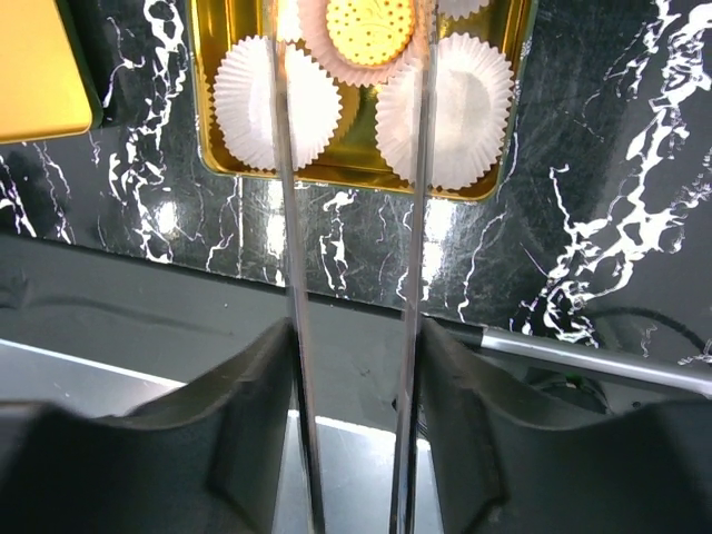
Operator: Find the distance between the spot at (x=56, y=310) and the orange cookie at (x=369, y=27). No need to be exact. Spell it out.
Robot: thirty-eight centimetres
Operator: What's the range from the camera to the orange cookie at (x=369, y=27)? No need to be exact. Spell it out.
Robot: twenty-three centimetres
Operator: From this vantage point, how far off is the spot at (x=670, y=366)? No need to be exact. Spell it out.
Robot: thirty-one centimetres
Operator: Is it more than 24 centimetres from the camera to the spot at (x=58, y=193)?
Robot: yes
